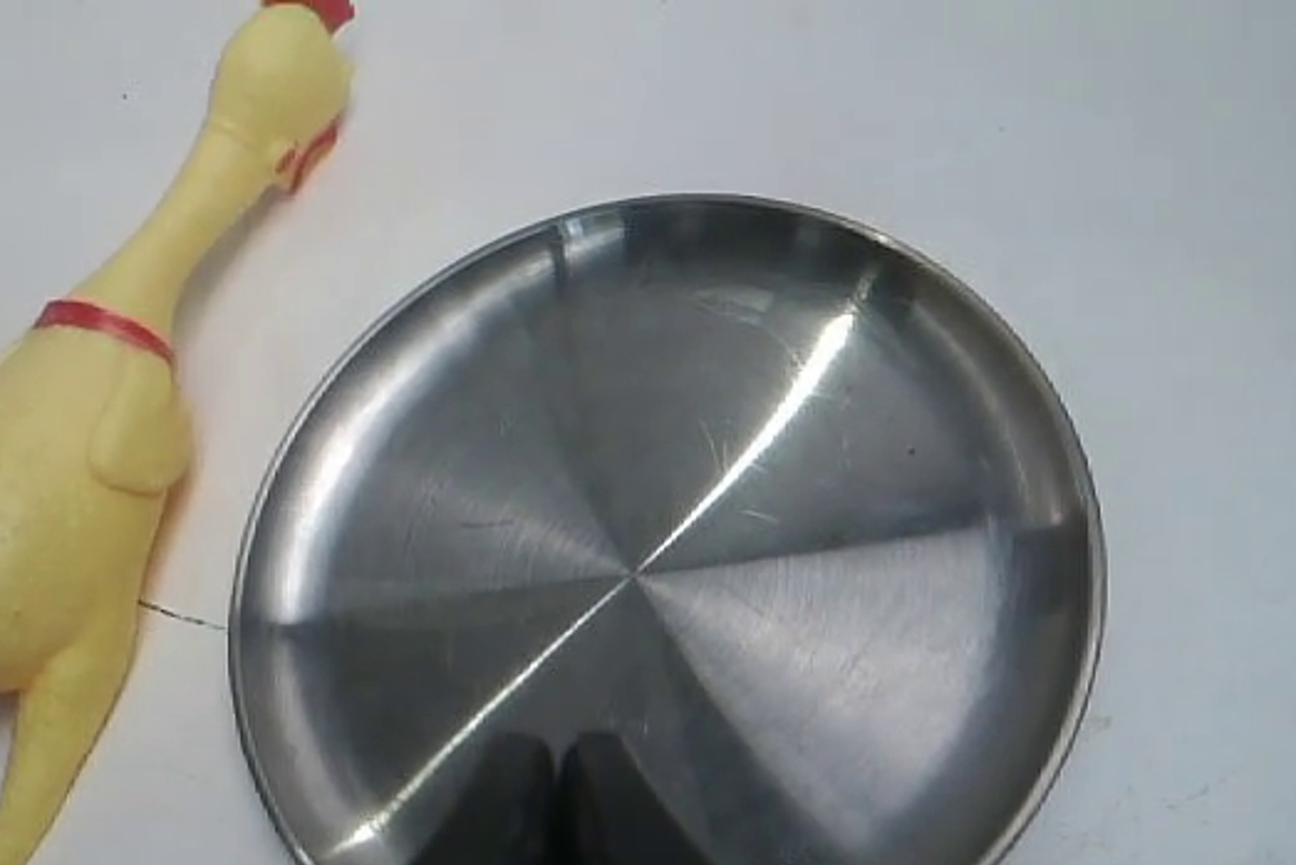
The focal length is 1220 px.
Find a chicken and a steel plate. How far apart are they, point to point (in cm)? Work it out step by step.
Chicken: at (21, 496), depth ≈ 38.0 cm
Steel plate: at (737, 496), depth ≈ 39.1 cm
Gap in the image plane ≈ 22.4 cm
Depth gap = 39.1 - 38.0 = 1.1 cm
Total distance = √(gap in the image plane² + depth gap²) = √(22.4² + 1.1²) = 22.4 cm
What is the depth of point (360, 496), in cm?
42.9
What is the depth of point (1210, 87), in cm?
40.4
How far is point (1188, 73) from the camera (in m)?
0.408
